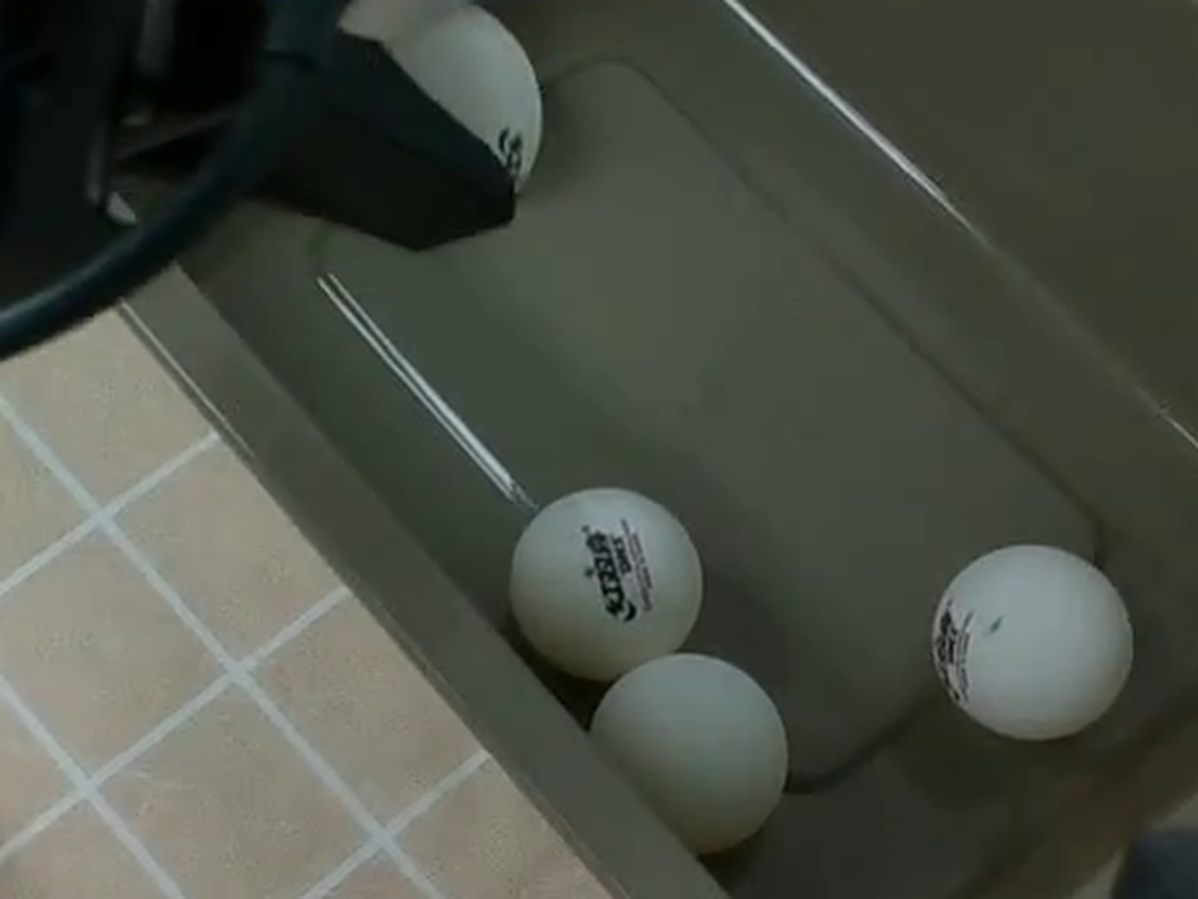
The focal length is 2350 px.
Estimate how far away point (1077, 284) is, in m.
0.543
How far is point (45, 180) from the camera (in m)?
0.284
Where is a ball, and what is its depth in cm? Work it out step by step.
Location: (1032, 622)
Edges: (934, 643), (1131, 643)
Apparent size = 1131 - 934 = 197 px
Physical size ≈ 3.9 cm
Depth = focal length * physical size / apparent size = 2350 * 3.9 / 197 = 46.5 cm
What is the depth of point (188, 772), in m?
0.486
